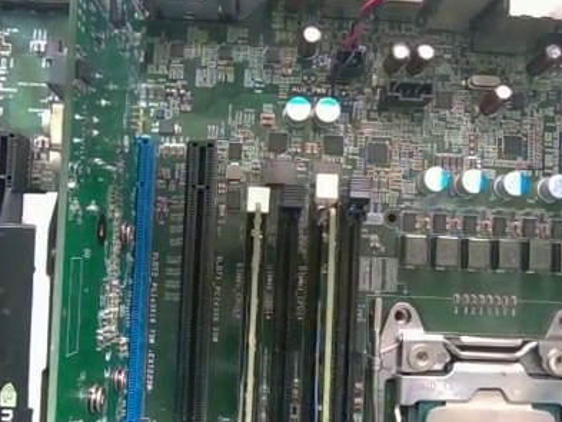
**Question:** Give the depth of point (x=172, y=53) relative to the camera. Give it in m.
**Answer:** 0.191 m or so.

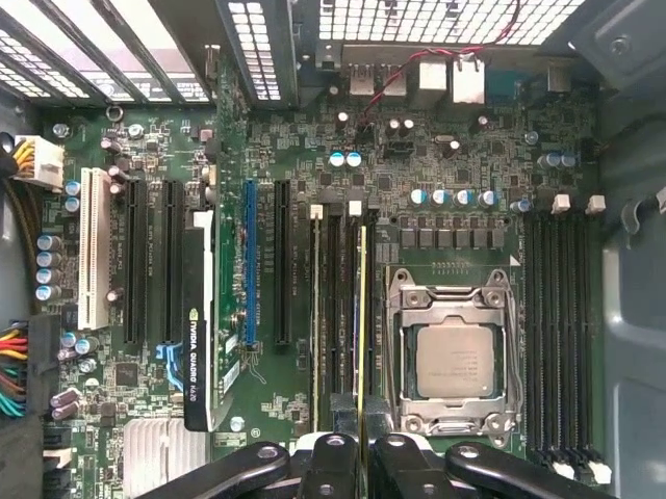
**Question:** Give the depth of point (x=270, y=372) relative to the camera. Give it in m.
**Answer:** 0.231 m or so.

